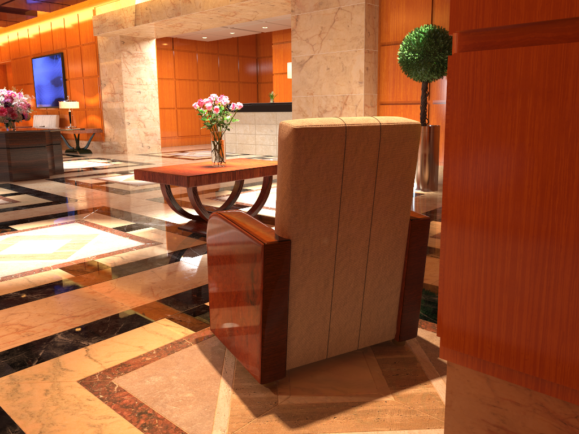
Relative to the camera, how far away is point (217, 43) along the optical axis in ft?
49.2

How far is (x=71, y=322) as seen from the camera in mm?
2398

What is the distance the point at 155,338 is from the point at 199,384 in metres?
0.46

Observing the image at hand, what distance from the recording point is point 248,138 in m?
11.4

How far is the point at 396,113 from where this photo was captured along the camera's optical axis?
22.7 ft

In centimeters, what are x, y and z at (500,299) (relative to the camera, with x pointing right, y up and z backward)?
(51, -25, -120)

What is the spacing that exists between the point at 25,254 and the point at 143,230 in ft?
3.07

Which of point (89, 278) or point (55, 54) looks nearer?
point (89, 278)

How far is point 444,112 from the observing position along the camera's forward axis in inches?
254

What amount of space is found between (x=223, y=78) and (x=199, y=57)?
1043 mm

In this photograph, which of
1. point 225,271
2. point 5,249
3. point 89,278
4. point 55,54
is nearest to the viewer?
point 225,271

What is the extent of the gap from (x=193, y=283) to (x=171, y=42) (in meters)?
12.2

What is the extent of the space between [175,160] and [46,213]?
538cm

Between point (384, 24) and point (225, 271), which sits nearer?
point (225, 271)

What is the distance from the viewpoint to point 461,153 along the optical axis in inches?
47.9

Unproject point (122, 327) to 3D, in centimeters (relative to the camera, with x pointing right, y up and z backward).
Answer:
(-78, -61, -234)

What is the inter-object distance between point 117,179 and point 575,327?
7.17 metres

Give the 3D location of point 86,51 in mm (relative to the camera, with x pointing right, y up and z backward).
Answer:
(-5084, 3650, -12532)

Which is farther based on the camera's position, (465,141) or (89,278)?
(89,278)

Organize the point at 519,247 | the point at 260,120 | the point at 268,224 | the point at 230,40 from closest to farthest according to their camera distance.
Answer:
the point at 519,247, the point at 268,224, the point at 260,120, the point at 230,40

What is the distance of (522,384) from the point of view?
122 centimetres

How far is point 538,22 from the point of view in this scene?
108 centimetres

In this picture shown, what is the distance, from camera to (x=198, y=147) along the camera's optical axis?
13963 millimetres
